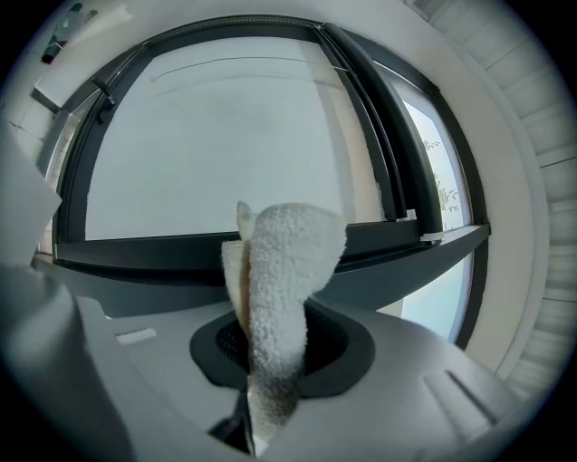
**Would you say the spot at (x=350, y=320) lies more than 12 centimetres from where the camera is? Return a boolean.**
false

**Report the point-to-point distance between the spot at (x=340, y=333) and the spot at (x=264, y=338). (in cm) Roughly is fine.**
4 centimetres

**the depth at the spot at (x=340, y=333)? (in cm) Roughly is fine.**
6 centimetres

